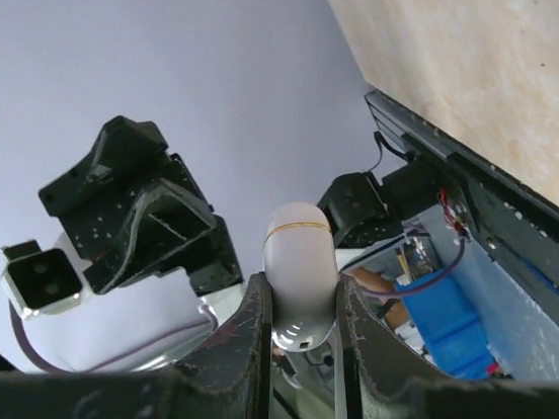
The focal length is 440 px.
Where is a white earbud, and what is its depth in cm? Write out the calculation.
Position in the image: (301, 271)
Endpoints: (292, 204), (310, 348)
Size in the image = sqrt((310 - 292)^2 + (348 - 204)^2) = 145 px
Physical size ≈ 4.5 cm
Depth = focal length * physical size / size in the image = 440 * 4.5 / 145 = 13.7 cm
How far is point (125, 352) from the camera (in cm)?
98.0
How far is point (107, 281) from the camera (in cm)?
30.8
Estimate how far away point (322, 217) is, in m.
0.14
